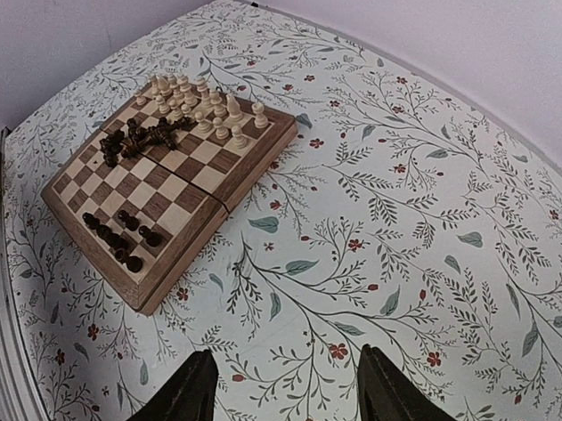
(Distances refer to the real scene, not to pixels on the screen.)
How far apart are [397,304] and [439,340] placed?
0.055m

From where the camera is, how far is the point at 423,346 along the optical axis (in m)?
0.237

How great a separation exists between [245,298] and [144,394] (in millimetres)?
146

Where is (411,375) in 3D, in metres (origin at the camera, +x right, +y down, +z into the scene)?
(0.116, 0.147, 0.227)

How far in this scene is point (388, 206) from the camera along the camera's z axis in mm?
315

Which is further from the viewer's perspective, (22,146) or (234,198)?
(22,146)

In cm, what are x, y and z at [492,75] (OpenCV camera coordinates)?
(31.0, -19.8, 34.1)

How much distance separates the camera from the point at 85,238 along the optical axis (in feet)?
1.030

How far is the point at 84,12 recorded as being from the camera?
53.9 centimetres

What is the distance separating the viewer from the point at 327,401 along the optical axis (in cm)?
22.6

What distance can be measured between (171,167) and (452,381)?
0.377 m

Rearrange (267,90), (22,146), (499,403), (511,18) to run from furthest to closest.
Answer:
(22,146)
(267,90)
(511,18)
(499,403)

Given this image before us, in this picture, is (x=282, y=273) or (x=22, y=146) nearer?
(x=282, y=273)

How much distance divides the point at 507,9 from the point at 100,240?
587 mm

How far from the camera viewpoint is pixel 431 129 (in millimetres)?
363

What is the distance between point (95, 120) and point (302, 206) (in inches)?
16.81

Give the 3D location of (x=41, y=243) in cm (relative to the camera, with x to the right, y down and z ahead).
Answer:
(-35.3, 4.9, 35.0)

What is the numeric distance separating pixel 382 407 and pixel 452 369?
21.4 centimetres

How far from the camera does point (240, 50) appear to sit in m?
0.518

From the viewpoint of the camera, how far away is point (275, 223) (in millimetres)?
321

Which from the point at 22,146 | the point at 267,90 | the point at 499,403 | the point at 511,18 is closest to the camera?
the point at 499,403

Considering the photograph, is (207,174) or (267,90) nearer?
(207,174)

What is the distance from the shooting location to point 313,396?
0.230 meters
